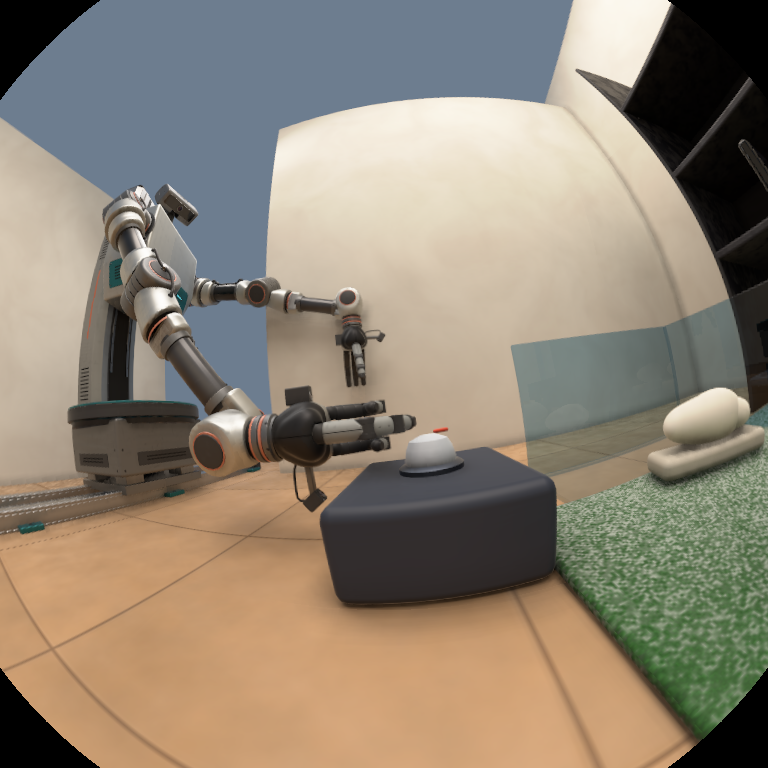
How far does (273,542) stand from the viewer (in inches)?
12.84

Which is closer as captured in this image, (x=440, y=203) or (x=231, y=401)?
(x=231, y=401)

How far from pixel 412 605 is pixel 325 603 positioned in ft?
0.237

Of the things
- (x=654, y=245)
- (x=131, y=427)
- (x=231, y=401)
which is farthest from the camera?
(x=654, y=245)

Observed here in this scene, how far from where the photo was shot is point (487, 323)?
0.899m

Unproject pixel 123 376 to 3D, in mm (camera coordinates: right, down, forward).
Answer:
(-820, -24, 644)

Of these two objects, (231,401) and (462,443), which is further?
(462,443)

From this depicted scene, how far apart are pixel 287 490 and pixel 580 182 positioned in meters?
1.712

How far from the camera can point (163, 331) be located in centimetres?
35.5

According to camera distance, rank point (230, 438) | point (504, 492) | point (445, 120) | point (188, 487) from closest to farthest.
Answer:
point (504, 492)
point (230, 438)
point (188, 487)
point (445, 120)

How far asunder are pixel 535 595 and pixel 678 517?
0.158m

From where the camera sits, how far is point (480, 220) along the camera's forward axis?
938 mm

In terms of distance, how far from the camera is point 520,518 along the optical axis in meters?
0.170

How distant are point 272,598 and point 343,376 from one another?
2.556 ft

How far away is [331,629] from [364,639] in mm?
28

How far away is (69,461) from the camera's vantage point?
0.713 meters

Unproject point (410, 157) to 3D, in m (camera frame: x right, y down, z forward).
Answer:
(0.119, -1.016, 1.009)

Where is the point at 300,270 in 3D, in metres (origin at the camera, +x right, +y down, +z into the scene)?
(-0.317, -0.431, 1.004)

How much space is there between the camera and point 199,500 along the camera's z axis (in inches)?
21.93

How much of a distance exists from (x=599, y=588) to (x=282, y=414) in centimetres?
34.2

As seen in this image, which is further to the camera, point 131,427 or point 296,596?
point 131,427

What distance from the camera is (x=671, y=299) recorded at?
2.617 ft

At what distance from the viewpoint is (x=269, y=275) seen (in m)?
1.020
